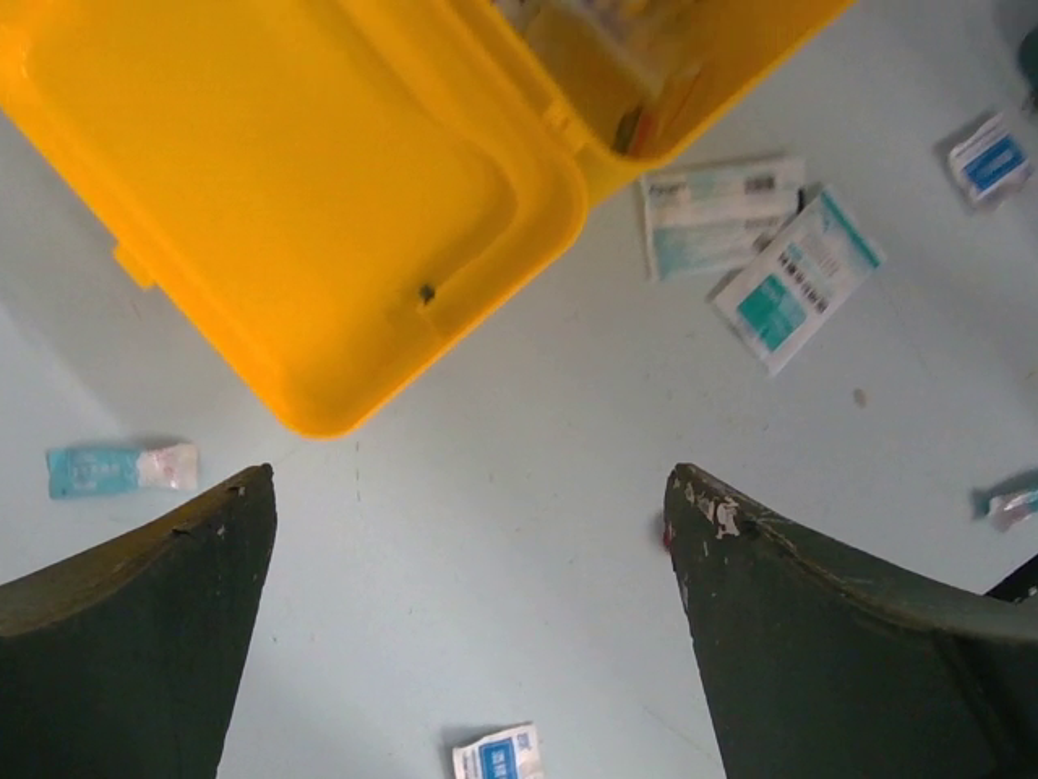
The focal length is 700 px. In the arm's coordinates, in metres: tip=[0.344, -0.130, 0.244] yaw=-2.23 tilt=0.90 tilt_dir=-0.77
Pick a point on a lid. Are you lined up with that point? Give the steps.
Lid: at (320, 169)
Spot straight below the gripper: (413, 434)
Offset right in the image ≈ -0.044 m
Offset up in the image ≈ 0.115 m
Image right, in the arm's axes = (cos(yaw), sin(yaw)) = (cos(-2.23), sin(-2.23)) = (-0.612, -0.790)
Image up, in the arm's axes = (-sin(yaw), cos(yaw)) = (0.790, -0.612)
Move = offset right × image right + offset up × image up = -0.044 × (-0.612, -0.790) + 0.115 × (0.790, -0.612) = (0.118, -0.036) m
Target = tip + move = (0.344, -0.130) + (0.118, -0.036) = (0.462, -0.166) m
Length of the move = √(0.118² + (-0.036)²) = 0.123 m
Lined up (within 0.02 m)? 0.123 ≥ 0.02, so no
